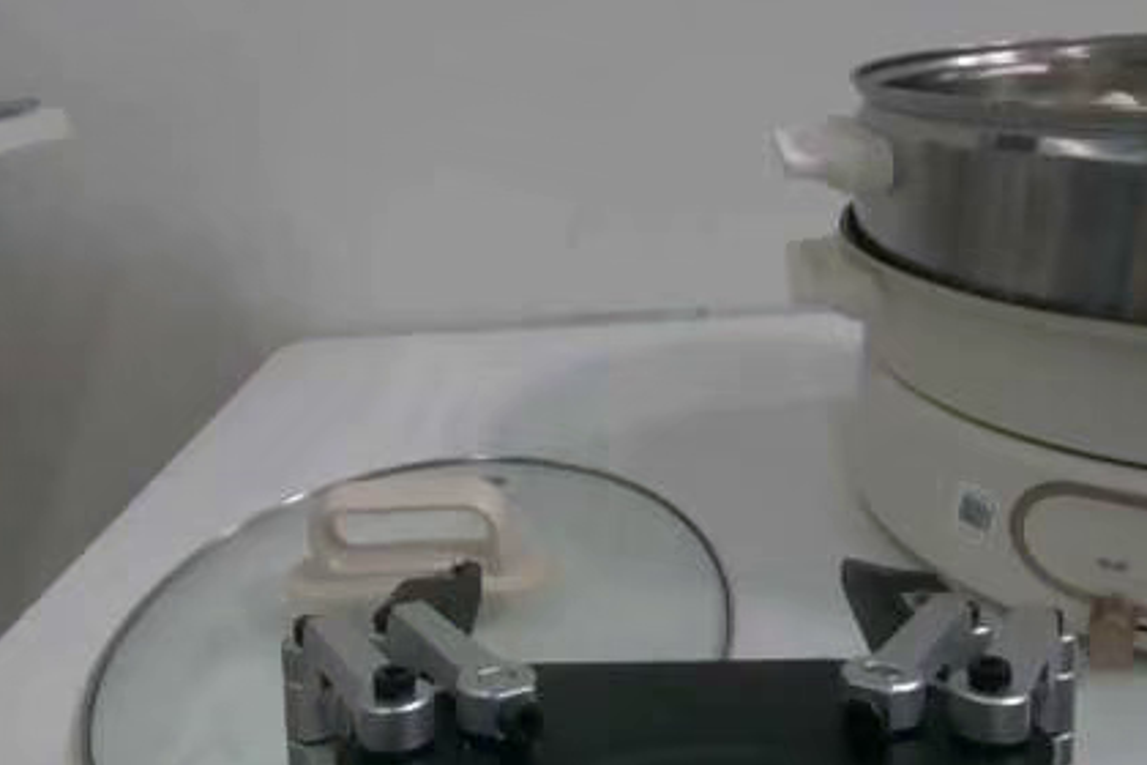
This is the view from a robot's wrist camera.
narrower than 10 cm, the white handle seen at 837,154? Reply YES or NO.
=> YES
